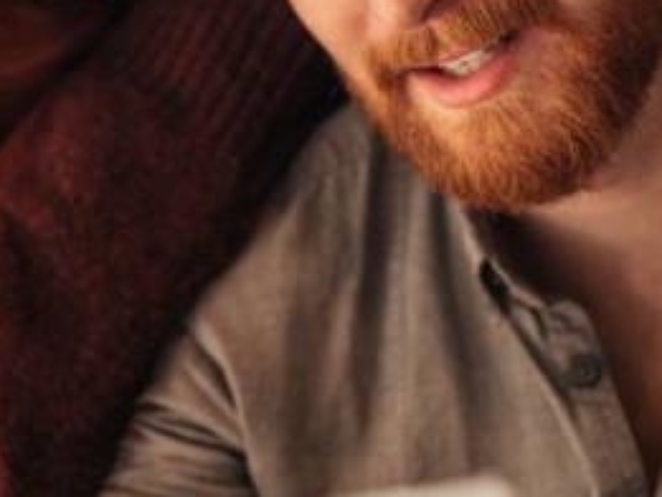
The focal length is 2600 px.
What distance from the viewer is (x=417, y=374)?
1.38 metres

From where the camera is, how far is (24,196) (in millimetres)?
1404

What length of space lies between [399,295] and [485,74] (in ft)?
0.65

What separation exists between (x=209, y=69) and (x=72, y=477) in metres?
0.23

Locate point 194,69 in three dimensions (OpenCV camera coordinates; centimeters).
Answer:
(-7, -10, 140)

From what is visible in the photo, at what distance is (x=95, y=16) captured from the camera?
1502mm

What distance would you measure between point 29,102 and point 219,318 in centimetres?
21

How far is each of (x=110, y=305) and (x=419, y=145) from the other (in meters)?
0.21

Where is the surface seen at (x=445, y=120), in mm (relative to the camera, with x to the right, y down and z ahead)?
(54, -61, 1248)

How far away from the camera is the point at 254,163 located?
4.63 ft

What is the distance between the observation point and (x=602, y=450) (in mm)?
1334

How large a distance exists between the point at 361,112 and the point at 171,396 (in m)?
0.19

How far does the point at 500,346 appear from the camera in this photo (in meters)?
1.37

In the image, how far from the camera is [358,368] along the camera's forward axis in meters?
1.39

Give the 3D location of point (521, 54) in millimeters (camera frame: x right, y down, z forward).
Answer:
(90, -92, 1246)

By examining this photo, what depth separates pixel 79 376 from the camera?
1.37 m

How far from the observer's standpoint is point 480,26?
123cm

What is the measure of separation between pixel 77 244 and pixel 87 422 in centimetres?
9
